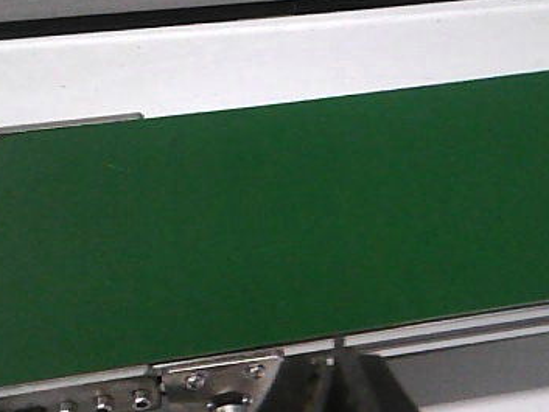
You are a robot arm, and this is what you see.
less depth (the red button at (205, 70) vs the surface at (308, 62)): no red button in this image
